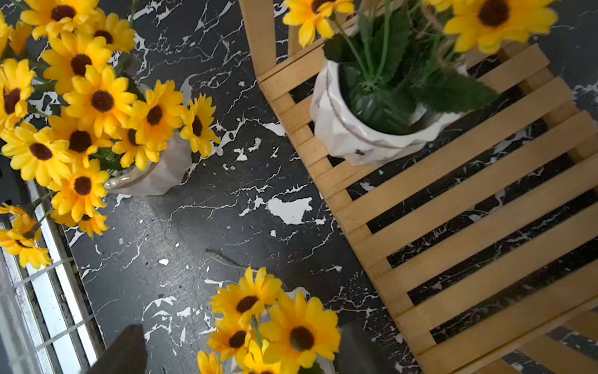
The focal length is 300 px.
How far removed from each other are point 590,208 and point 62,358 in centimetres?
47.6

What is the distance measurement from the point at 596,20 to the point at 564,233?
18.1 centimetres

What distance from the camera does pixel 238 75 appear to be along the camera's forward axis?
0.959 ft

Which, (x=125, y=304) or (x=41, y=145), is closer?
(x=41, y=145)

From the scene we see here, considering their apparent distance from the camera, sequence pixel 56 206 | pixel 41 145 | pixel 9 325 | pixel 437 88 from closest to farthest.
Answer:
pixel 41 145 → pixel 56 206 → pixel 437 88 → pixel 9 325

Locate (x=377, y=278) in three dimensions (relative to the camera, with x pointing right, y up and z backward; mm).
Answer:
(60, -69, -270)

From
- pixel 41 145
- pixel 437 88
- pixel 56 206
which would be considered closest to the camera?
pixel 41 145

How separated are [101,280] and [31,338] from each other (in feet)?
0.306

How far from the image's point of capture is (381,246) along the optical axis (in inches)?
10.67

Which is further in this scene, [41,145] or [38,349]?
[38,349]

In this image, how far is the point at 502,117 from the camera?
28.2cm

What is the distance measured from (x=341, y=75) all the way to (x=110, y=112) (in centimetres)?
14.4

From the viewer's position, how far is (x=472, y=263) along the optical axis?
0.294 meters

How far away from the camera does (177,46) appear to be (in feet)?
0.950

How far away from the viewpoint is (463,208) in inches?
10.91

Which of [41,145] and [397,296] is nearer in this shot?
[41,145]

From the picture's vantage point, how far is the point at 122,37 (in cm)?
17.0

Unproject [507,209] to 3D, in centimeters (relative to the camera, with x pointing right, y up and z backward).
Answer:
(16.1, -1.5, -27.9)

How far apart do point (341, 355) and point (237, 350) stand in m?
0.106

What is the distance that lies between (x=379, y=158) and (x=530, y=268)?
0.500 ft

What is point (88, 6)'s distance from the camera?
0.139 m

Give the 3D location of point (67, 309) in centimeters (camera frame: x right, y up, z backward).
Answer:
(-23.8, -11.8, -28.0)

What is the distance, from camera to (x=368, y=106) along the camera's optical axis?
0.200 m
